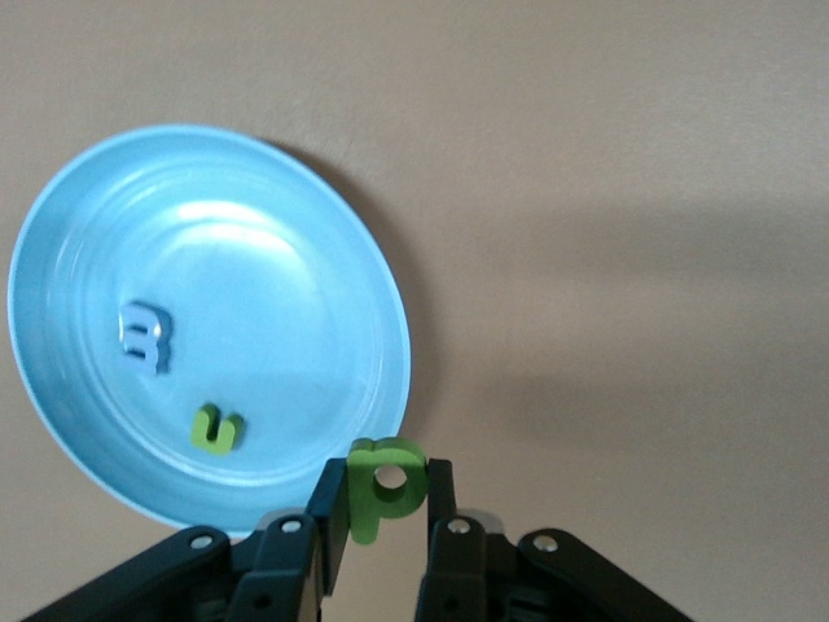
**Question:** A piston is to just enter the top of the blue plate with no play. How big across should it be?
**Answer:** 18.5 centimetres

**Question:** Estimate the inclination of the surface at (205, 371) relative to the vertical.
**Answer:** 90°

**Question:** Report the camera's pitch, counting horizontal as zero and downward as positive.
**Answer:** 75°

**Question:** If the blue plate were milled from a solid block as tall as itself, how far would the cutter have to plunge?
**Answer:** 2.3 centimetres

